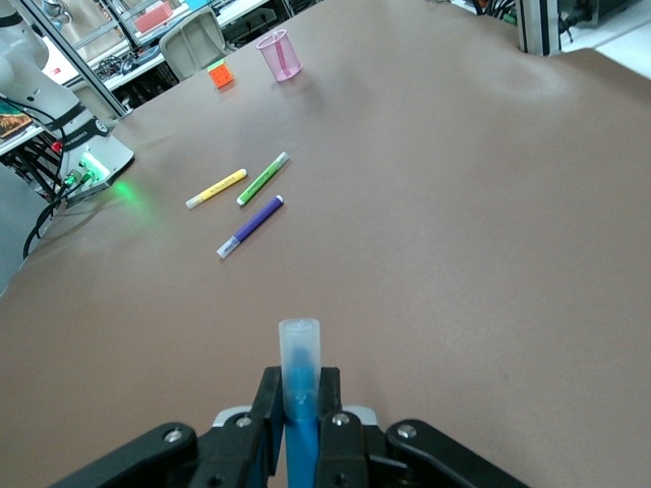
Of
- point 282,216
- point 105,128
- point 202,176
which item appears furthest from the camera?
point 105,128

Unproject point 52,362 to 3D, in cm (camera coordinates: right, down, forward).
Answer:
(-41.9, 17.8, 59.3)

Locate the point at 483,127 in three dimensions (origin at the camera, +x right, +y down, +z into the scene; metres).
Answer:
(0.216, -0.164, 0.543)

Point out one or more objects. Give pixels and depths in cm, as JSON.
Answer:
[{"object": "blue marker", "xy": [299, 380], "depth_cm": 14.7}]

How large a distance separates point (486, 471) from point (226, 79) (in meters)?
1.38

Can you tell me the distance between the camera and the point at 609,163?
409 millimetres

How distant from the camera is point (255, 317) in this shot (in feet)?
1.55

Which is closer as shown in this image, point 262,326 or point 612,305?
point 612,305

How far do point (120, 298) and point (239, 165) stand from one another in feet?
1.11

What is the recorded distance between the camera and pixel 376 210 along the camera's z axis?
517 mm

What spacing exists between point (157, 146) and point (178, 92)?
1.616ft

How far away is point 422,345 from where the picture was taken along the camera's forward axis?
1.175 feet

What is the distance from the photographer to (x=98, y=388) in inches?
19.96

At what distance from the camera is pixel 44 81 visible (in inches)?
37.48

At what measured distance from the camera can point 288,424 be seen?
0.15m

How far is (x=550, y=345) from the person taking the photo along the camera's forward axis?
0.31 meters

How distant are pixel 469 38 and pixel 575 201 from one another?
0.52m

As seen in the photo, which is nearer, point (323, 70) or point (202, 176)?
point (202, 176)
